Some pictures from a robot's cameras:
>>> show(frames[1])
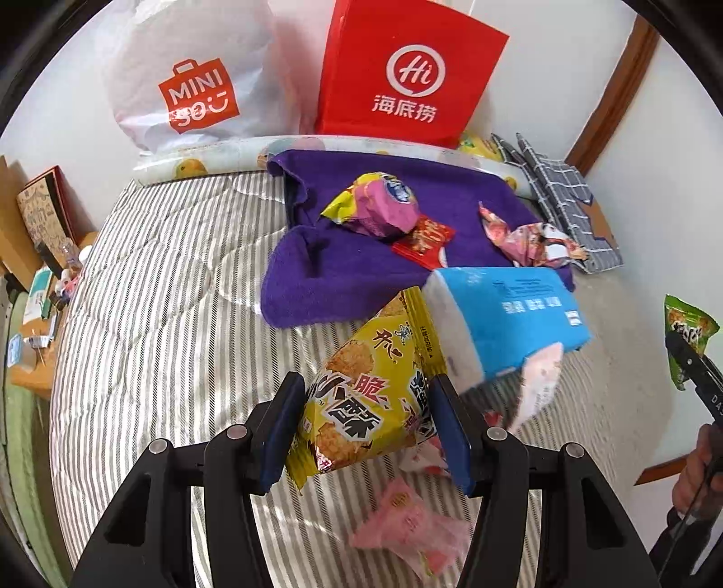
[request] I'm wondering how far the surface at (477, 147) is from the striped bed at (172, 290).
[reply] Best guess: 51.5cm.
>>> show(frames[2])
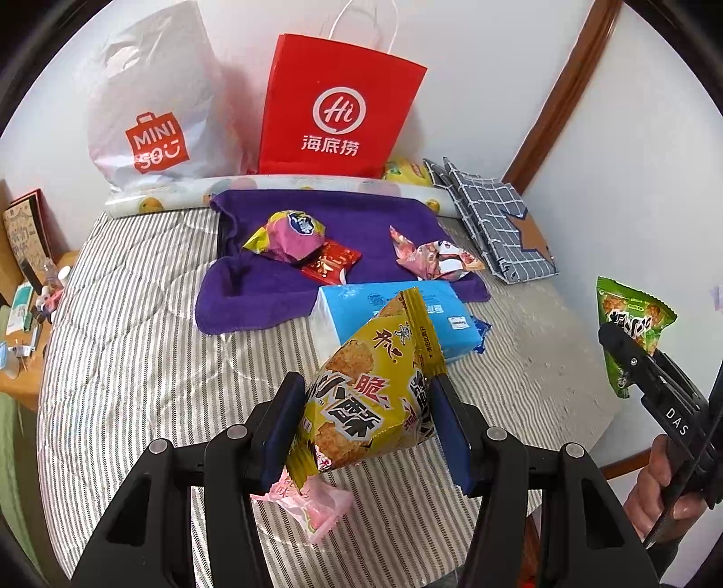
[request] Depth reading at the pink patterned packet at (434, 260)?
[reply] Roughly 33.8cm from the viewpoint.
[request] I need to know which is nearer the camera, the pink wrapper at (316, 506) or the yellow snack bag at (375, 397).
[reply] I'd say the yellow snack bag.
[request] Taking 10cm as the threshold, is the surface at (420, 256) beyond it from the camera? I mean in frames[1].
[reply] Yes
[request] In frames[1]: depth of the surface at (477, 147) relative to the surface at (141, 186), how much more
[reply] Around 16.9cm, I think.
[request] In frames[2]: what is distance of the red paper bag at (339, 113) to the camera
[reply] 35.9cm or so.
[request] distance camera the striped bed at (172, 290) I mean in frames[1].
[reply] It's about 19.8cm away.
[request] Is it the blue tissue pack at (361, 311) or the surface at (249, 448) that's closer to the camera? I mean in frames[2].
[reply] The closer one is the surface at (249, 448).
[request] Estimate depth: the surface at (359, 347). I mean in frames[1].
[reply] Approximately 11.1cm.
